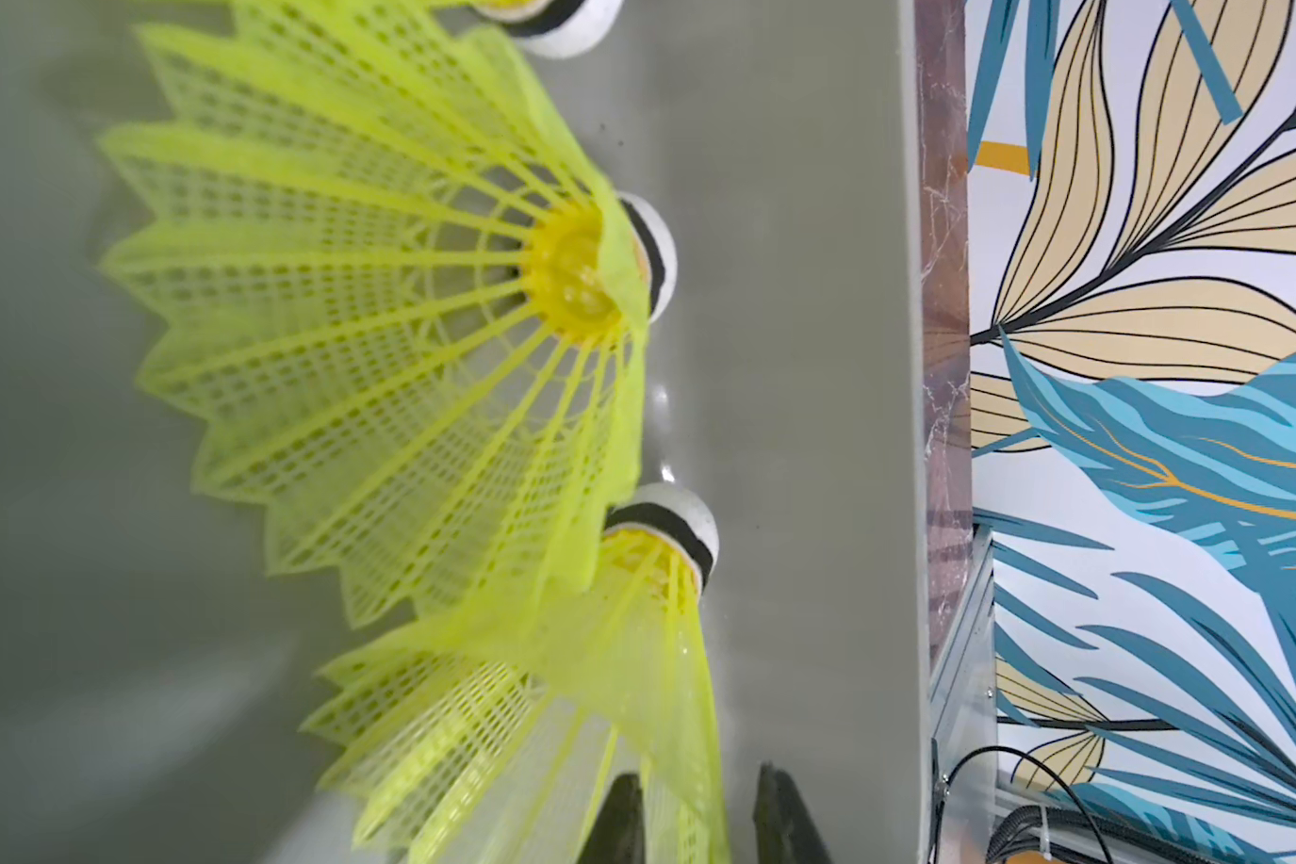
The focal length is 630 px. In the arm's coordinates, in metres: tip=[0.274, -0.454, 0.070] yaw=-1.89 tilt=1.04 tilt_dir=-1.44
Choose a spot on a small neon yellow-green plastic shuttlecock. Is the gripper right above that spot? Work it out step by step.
Small neon yellow-green plastic shuttlecock: at (491, 714)
Where the gripper would land: (501, 714)
Error right in the picture ≈ -0.003 m
Error up in the picture ≈ 0.001 m
Picture right, in the arm's axes = (cos(yaw), sin(yaw)) = (cos(-1.89), sin(-1.89)) = (-0.314, -0.949)
Picture up, in the arm's axes = (-sin(yaw), cos(yaw)) = (0.949, -0.314)
Move = error right * picture right + error up * picture up = -0.003 * (-0.314, -0.949) + 0.001 * (0.949, -0.314) = (0.002, 0.003) m
Goal = tip + move = (0.274, -0.454) + (0.002, 0.003) = (0.276, -0.451) m
Length of the move = sqrt(0.002^2 + 0.003^2) = 0.004 m
Lined up (within 0.02 m)? 0.004 < 0.02, so yes
